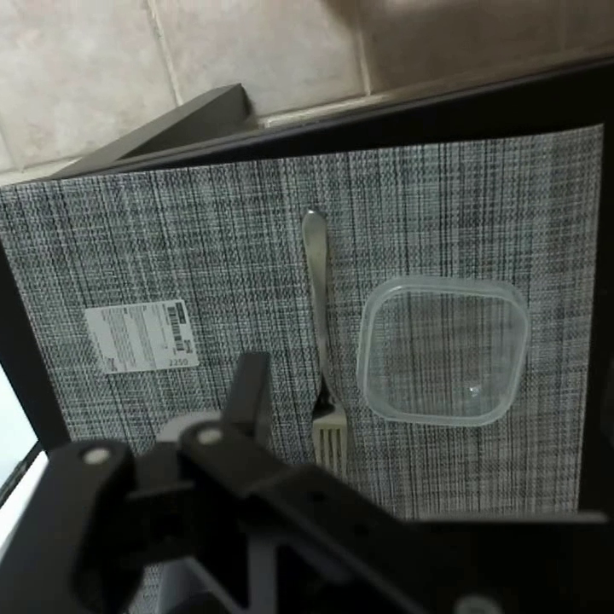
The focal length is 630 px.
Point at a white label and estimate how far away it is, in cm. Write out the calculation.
Position in the image: (141, 333)
Edges: (92, 342), (191, 332)
Apparent span = √((191 - 92)² + (342 - 332)²) = 100 px
True span ≈ 6.1 cm
Distance from the camera = focal length × true span / apparent span = 630 × 6.1 / 100 = 38.4 cm
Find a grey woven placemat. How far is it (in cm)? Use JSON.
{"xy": [474, 210], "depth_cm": 33.2}
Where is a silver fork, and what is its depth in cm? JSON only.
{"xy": [331, 419], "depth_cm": 39.1}
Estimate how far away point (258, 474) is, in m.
0.101
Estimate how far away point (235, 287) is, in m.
0.358
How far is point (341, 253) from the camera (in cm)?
34.7
